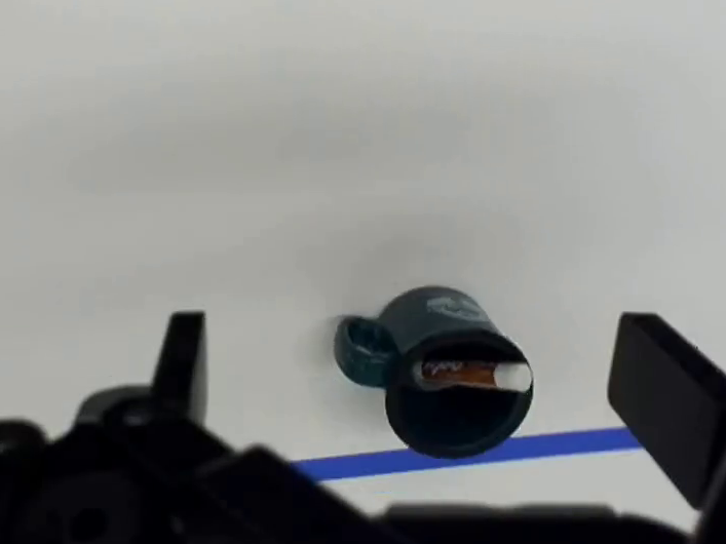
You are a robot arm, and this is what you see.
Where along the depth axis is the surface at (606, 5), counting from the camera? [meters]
approximately 0.550 meters

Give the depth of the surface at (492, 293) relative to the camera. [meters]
approximately 0.618 meters

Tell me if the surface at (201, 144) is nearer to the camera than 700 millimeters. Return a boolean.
true

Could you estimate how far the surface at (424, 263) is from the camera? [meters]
approximately 0.601 meters

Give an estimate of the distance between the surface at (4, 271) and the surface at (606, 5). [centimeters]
approximately 48.4 centimeters

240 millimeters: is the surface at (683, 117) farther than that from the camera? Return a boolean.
true

